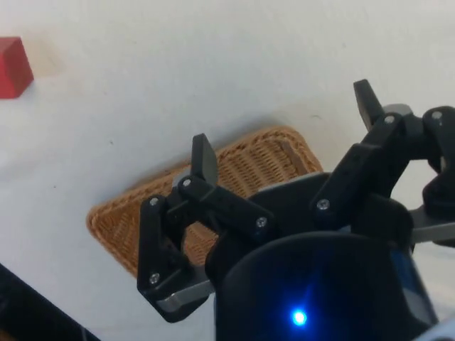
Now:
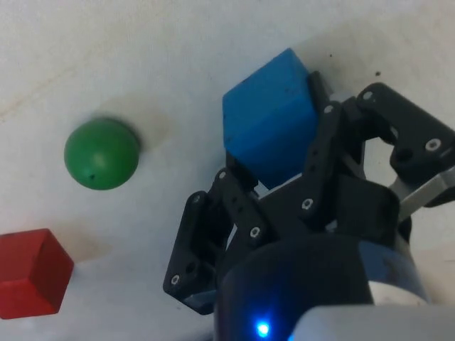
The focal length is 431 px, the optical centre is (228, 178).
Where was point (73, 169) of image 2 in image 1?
out of view
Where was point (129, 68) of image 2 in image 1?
out of view
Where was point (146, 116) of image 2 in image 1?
out of view
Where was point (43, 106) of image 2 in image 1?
out of view
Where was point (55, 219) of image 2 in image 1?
[27, 28]
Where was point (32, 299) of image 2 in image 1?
[1, 77]
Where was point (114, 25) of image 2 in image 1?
out of view
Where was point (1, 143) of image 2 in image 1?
out of view
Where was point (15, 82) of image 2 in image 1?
out of view
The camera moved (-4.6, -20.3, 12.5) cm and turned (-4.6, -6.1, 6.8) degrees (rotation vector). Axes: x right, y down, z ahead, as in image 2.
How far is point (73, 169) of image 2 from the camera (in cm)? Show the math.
In image 1: out of view, so can't triangulate
Depth: about 25.2 cm
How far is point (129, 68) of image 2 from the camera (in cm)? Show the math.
In image 1: out of view, so can't triangulate
Depth: about 25.1 cm
